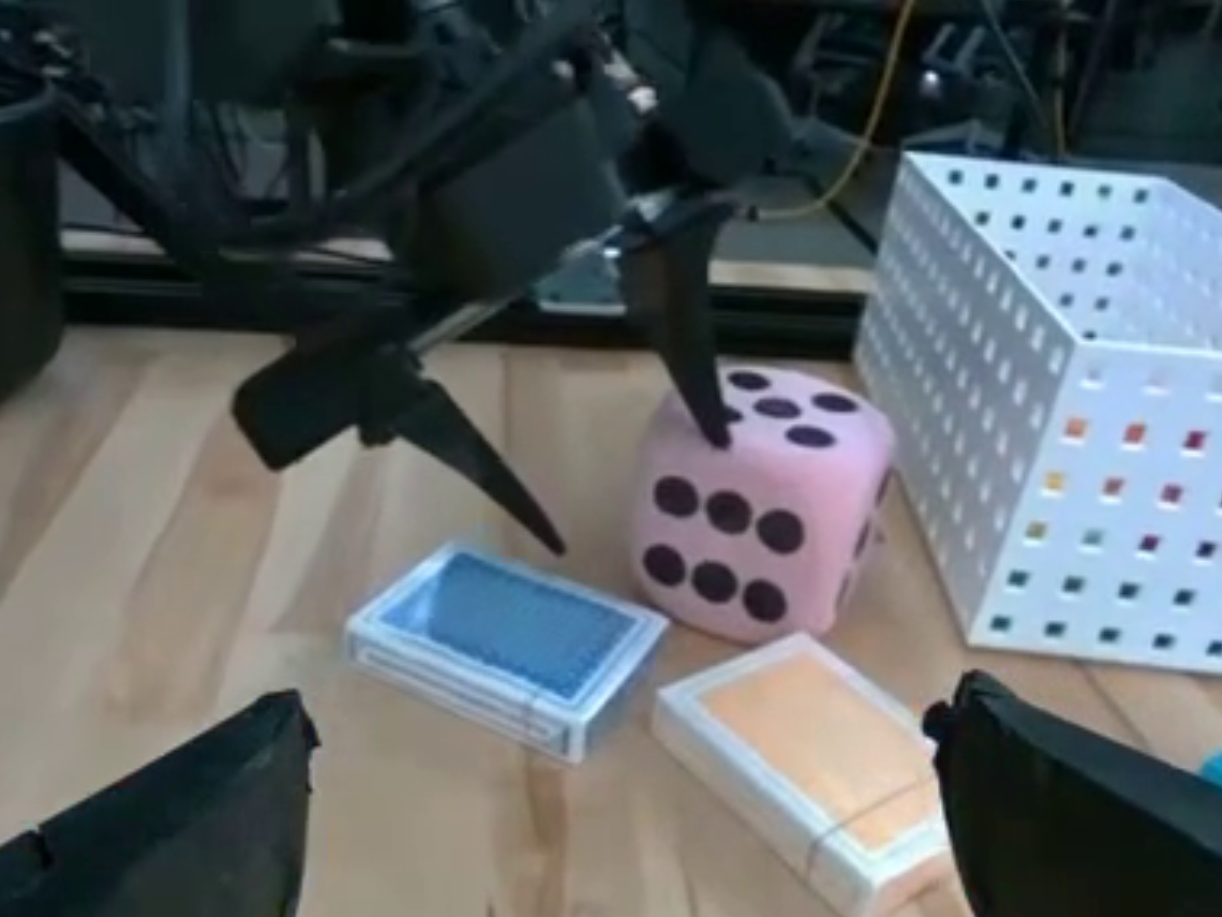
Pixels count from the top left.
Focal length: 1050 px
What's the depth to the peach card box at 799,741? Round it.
Roughly 12in from the viewpoint.
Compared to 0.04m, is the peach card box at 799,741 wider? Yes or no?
yes
